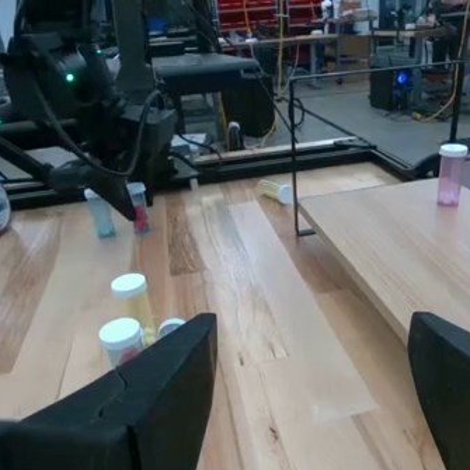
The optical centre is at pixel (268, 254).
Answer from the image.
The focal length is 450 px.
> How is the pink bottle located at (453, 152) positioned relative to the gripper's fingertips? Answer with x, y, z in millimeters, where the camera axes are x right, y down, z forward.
(174, -123, 350)
